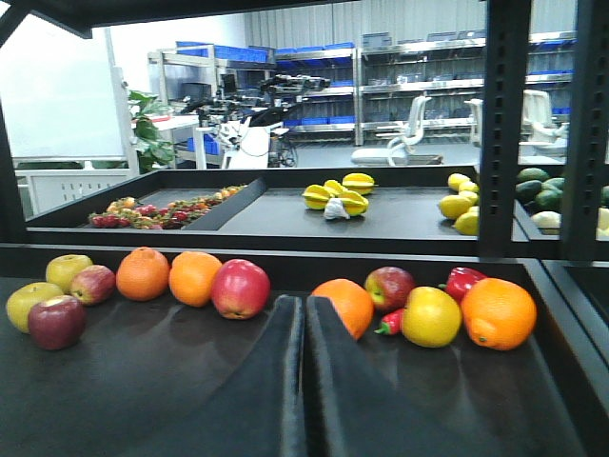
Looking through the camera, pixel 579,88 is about 66.5 centimetres away.
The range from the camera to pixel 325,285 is 69.4 centimetres.
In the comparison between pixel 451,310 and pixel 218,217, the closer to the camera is pixel 451,310.
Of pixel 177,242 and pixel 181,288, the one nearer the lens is pixel 181,288.
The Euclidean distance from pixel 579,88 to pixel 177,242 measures 78.4 centimetres.
